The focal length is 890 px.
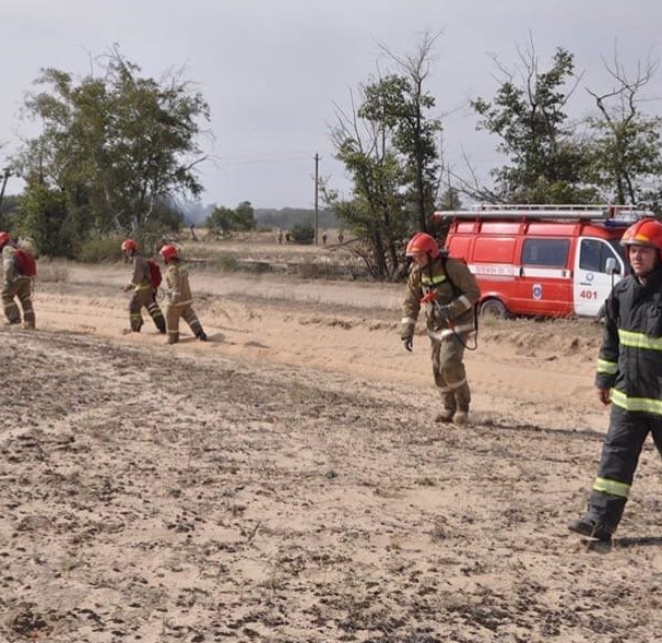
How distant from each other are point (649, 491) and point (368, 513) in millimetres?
2234

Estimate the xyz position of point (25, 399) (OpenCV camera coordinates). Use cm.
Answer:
(-293, 74, 870)

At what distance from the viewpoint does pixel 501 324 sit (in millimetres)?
15880

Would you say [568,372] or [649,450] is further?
[568,372]

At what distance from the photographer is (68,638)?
4.00 metres

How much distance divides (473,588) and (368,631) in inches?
29.9

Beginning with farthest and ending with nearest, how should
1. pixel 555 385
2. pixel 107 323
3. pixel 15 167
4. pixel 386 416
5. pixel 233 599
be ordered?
pixel 15 167, pixel 107 323, pixel 555 385, pixel 386 416, pixel 233 599

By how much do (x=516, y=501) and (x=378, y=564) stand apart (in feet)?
5.32

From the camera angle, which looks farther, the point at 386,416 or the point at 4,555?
the point at 386,416

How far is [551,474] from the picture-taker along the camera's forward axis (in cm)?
696

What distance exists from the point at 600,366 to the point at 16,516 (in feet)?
12.2

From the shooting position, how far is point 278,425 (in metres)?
8.23

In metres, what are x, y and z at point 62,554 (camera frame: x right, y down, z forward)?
(-1.45, 1.26, 4.90)

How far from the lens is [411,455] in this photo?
7378mm

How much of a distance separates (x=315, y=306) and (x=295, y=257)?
19362 mm

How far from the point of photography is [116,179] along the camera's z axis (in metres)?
36.6

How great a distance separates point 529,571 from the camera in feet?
16.0

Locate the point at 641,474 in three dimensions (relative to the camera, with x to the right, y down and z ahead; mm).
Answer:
(2457, 1209, 7015)

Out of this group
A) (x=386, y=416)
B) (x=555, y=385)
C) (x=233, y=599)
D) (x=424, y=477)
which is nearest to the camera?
(x=233, y=599)

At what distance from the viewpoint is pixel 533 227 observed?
16.3 metres

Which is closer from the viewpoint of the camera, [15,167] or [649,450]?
[649,450]

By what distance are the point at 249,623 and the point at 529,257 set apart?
12.9 meters

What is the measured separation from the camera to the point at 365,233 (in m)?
28.1
